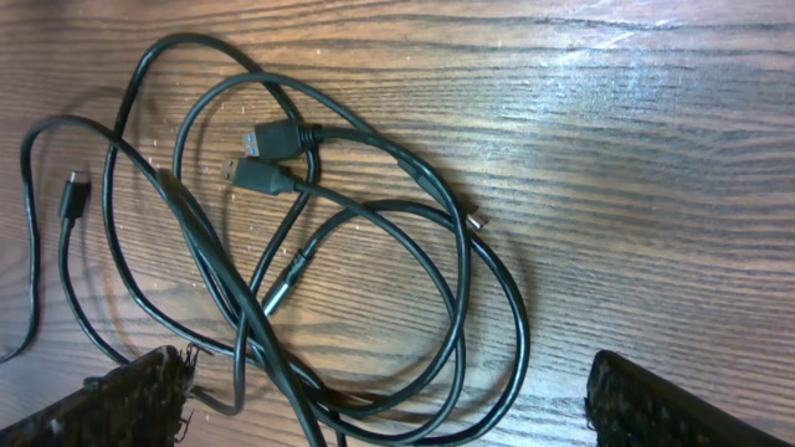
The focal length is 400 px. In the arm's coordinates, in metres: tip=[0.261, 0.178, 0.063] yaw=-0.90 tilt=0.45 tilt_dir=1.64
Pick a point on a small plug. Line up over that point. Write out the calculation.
Small plug: at (78, 184)
Where the gripper would land: (457, 284)
Error right in the image ≈ -0.237 m
Error up in the image ≈ 0.027 m
Image right, in the arm's axes = (cos(yaw), sin(yaw)) = (cos(-0.90), sin(-0.90)) = (0.622, -0.783)
Image up, in the arm's axes = (-sin(yaw), cos(yaw)) = (0.783, 0.622)
Move = error right * image right + error up * image up = -0.237 * (0.622, -0.783) + 0.027 * (0.783, 0.622) = (-0.126, 0.202) m
New position = tip + move = (0.261, 0.178) + (-0.126, 0.202) = (0.135, 0.380) m
Length of the move = sqrt((-0.126)^2 + 0.202^2) = 0.238 m
Lined up before moving (within 0.02 m)? 0.238 >= 0.02, so no
